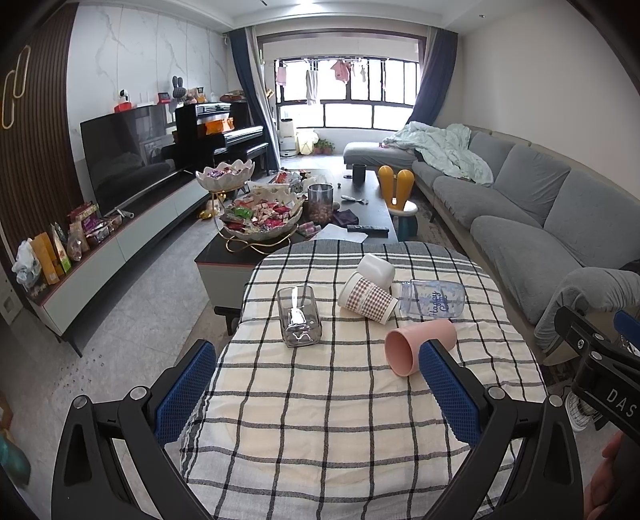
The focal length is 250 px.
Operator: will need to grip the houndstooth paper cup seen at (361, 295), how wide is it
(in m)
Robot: 0.057 metres.
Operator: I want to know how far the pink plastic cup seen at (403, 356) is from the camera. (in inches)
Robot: 13.6 inches.
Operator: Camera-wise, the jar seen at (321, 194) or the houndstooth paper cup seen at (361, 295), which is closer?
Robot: The houndstooth paper cup.
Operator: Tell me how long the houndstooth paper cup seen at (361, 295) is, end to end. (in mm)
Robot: 94 millimetres.
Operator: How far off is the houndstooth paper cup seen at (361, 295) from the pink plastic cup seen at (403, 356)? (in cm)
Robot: 12.6 centimetres.
